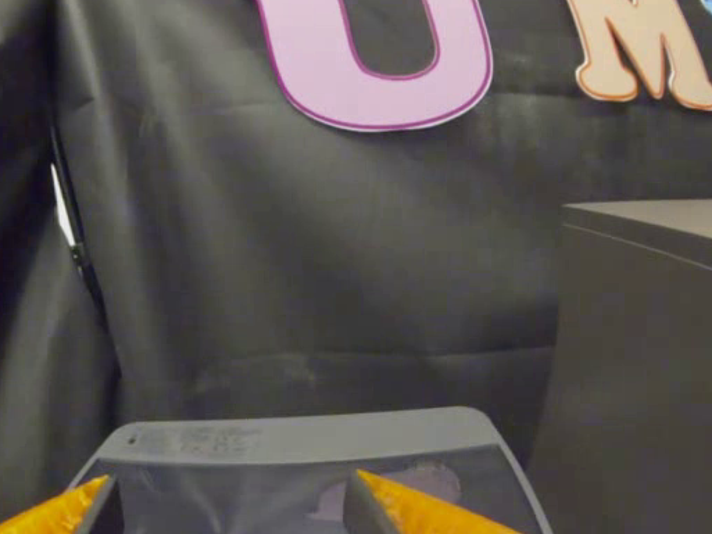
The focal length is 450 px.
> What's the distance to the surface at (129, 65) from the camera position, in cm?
26.0cm
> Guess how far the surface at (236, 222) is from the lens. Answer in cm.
30.8cm
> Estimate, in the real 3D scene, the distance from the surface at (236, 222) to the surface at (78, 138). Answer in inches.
5.4in
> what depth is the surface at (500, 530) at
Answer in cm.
9.5cm
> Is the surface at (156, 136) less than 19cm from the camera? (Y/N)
N
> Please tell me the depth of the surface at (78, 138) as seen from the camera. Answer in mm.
269mm
